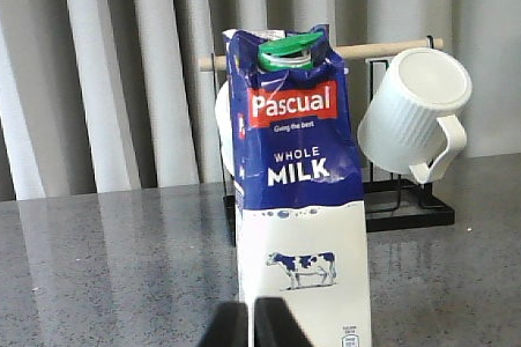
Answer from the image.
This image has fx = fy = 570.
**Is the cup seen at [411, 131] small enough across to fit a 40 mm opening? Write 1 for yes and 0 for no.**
0

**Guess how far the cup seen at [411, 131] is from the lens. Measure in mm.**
506 mm

